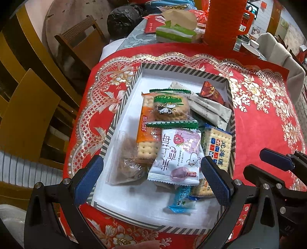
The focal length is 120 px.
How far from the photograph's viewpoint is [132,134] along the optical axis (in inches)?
9.03

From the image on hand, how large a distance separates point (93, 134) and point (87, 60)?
601 millimetres

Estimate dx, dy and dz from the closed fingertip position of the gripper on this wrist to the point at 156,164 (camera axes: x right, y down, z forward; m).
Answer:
(0.005, 0.011, 0.004)

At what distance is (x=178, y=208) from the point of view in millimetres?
153

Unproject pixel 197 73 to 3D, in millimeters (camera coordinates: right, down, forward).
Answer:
(111, -127, 255)

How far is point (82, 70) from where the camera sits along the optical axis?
1.956ft

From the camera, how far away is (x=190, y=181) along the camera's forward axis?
0.129 meters

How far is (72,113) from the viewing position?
581mm

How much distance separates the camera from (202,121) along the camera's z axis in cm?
22.2

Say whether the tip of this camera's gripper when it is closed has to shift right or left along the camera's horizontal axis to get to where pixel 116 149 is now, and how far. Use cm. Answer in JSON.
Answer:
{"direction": "left", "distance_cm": 6.5}

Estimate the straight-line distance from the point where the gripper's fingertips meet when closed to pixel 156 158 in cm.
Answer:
1.4

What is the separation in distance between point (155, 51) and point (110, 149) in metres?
0.326

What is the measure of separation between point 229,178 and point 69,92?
2.808ft

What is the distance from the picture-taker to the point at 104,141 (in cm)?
18.9

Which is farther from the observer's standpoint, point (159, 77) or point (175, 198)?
point (159, 77)

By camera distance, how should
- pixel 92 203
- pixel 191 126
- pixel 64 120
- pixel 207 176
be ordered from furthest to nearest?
pixel 64 120, pixel 92 203, pixel 191 126, pixel 207 176

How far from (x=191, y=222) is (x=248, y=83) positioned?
1.360 feet

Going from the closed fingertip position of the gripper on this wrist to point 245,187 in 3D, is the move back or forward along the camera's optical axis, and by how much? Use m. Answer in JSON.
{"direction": "back", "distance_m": 0.074}

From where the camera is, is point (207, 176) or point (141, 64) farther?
point (141, 64)

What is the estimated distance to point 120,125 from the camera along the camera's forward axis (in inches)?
9.17

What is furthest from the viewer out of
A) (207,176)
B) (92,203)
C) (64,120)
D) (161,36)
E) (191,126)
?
(64,120)

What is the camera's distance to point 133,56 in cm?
34.2

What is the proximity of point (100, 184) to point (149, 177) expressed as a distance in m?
0.122

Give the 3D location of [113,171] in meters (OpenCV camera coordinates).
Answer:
(-0.068, 0.081, 0.188)

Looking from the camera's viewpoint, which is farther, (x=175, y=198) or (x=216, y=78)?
(x=216, y=78)

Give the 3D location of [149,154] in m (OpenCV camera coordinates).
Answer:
(-0.004, 0.038, 0.158)

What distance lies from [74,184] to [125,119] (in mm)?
191
